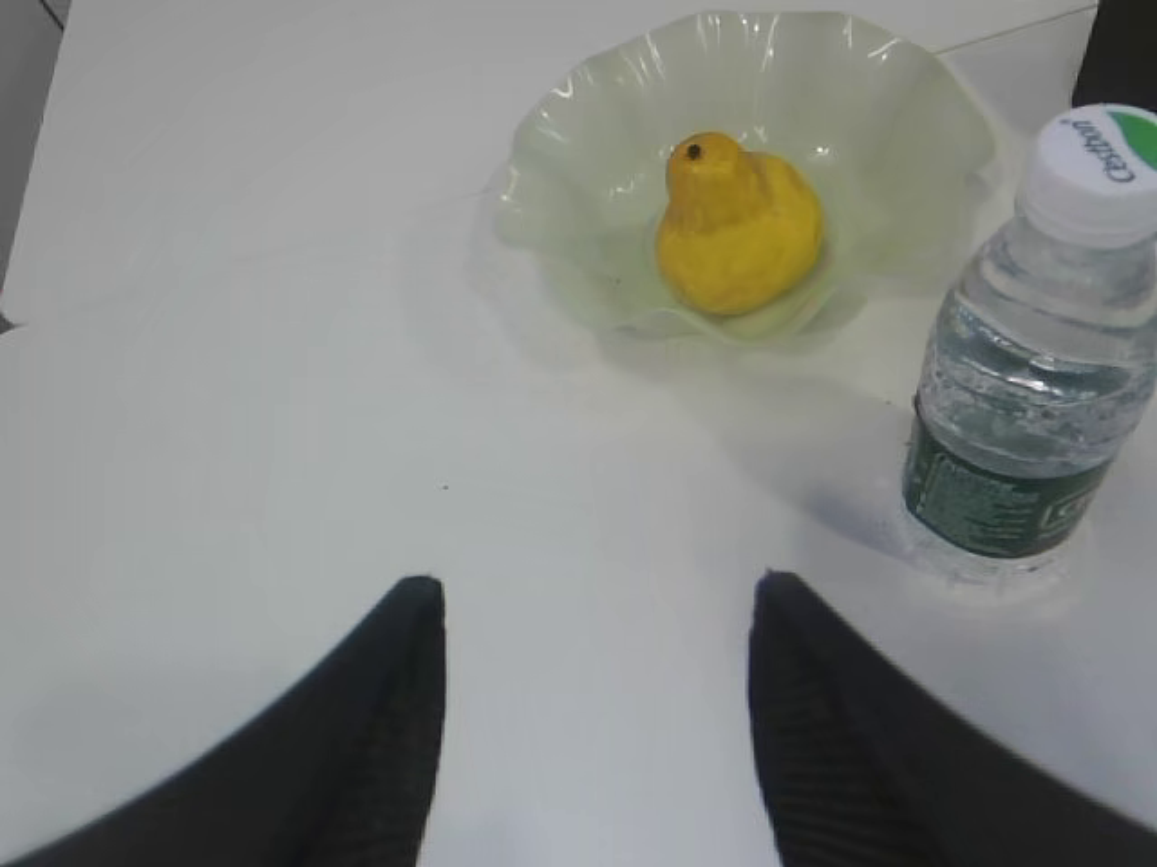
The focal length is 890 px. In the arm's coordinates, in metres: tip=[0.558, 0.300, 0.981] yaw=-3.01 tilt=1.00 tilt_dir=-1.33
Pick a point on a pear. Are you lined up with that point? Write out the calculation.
Pear: at (736, 221)
Going straight down, the gripper lands: below the picture
Offset right in the picture ≈ 0.038 m
Offset up in the picture ≈ 0.235 m
Picture right, in the arm's axes = (cos(yaw), sin(yaw)) = (cos(-3.01), sin(-3.01)) = (-0.991, -0.131)
Picture up, in the arm's axes = (-sin(yaw), cos(yaw)) = (0.131, -0.991)
Move = offset right * picture right + offset up * picture up = 0.038 * (-0.991, -0.131) + 0.235 * (0.131, -0.991) = (-0.007, -0.238) m
Goal = tip + move = (0.558, 0.300) + (-0.007, -0.238) = (0.551, 0.062) m
Length of the move = sqrt((-0.007)^2 + (-0.238)^2) = 0.238 m
Lined up (within 0.02 m)? 0.238 >= 0.02, so no
